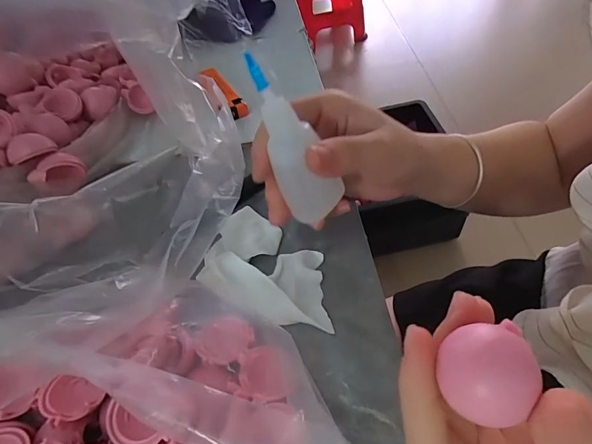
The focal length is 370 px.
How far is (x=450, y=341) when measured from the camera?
0.119 metres

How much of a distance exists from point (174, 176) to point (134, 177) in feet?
0.097

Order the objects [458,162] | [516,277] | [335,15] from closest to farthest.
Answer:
[458,162]
[516,277]
[335,15]

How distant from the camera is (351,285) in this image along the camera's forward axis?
23.6cm

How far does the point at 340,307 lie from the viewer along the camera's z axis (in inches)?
8.93

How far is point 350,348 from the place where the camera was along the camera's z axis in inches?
8.33

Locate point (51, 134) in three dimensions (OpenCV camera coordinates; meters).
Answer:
(-0.196, -0.070, 0.305)

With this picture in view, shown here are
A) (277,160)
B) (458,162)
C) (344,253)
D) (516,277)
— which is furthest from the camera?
(516,277)

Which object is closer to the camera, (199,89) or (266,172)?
(266,172)

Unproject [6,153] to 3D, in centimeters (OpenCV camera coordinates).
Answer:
(-19.3, -4.6, 25.6)

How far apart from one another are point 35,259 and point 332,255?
0.197 m

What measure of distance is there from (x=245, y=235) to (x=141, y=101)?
190 millimetres

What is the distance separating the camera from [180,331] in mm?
205

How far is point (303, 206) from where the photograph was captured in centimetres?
20.2

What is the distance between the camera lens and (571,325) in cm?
19.6

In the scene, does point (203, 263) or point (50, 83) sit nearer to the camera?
point (203, 263)

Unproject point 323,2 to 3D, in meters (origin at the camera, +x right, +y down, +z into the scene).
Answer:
(0.180, -1.393, 2.339)

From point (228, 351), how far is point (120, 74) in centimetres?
30.1

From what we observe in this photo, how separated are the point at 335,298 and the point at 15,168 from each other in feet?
0.755

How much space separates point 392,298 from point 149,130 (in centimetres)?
30.6

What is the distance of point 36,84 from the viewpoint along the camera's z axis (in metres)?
0.333

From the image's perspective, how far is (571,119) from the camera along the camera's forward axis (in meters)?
0.308

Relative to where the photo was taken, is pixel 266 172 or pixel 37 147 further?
pixel 37 147
